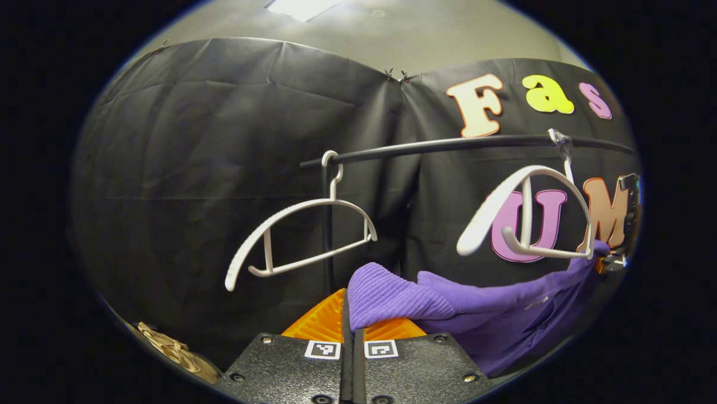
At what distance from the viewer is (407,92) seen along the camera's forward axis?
88.9cm

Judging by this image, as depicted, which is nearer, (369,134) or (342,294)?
(342,294)

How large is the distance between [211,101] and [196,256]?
424 mm

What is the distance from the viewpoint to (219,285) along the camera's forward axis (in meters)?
0.329

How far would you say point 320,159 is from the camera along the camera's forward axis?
0.951 ft

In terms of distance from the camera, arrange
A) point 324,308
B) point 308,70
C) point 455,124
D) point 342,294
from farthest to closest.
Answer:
1. point 455,124
2. point 308,70
3. point 342,294
4. point 324,308

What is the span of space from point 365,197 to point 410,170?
0.894ft

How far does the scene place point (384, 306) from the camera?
3.86 inches

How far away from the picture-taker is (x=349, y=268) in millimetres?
556

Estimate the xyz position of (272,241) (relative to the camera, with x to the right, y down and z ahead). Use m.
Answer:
(-0.208, 0.108, 0.424)

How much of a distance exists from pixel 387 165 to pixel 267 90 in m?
0.506

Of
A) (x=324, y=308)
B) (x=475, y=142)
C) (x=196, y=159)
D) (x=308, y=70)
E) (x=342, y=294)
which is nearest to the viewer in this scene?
(x=324, y=308)

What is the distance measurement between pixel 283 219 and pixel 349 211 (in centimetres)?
19.9

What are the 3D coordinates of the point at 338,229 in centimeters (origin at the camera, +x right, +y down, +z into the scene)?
(-5.6, 8.8, 54.1)

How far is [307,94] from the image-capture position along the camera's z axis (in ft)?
1.635

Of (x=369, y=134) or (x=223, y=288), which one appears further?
(x=369, y=134)

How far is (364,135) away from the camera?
2.109 ft

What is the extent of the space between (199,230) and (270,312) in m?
0.307

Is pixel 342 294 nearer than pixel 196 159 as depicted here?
Yes

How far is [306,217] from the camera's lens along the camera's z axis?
485 millimetres

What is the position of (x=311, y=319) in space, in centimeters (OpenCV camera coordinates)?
(-2.6, 7.5, 8.8)

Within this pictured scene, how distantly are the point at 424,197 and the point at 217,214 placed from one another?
0.715 meters

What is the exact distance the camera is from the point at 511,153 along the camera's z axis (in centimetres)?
49.6
